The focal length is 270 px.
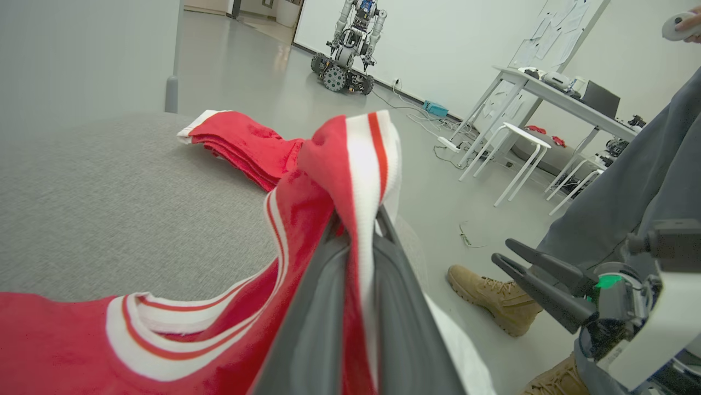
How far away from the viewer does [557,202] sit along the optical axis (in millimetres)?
2323

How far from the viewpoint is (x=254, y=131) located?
1.219ft

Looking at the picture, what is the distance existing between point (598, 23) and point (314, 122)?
2.587m

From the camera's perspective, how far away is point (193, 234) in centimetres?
24.0

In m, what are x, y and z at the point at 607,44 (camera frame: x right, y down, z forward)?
(2.240, -1.256, 2.209)

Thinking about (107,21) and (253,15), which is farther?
(253,15)

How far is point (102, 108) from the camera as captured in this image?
0.637 metres

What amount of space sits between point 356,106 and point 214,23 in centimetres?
188.3

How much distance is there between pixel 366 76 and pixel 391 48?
85.8cm

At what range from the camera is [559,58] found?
2.206m

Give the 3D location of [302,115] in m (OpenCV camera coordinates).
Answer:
(-0.312, -0.472, 1.729)

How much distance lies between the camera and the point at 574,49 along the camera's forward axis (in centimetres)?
208.5

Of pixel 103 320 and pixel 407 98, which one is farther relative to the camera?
pixel 407 98

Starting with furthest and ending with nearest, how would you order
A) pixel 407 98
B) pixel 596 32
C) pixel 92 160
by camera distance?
pixel 407 98
pixel 596 32
pixel 92 160

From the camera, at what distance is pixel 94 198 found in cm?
22.8

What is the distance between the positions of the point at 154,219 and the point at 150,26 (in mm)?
723

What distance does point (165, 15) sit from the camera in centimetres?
70.6

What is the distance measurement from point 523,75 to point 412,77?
1.695 metres

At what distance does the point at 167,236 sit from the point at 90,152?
6.02 inches

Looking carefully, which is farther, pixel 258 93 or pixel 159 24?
pixel 258 93

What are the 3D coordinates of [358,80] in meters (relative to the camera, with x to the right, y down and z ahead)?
(0.079, -1.042, 2.575)

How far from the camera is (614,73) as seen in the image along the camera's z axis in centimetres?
229.6

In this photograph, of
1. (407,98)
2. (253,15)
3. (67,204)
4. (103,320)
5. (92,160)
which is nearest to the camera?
(103,320)
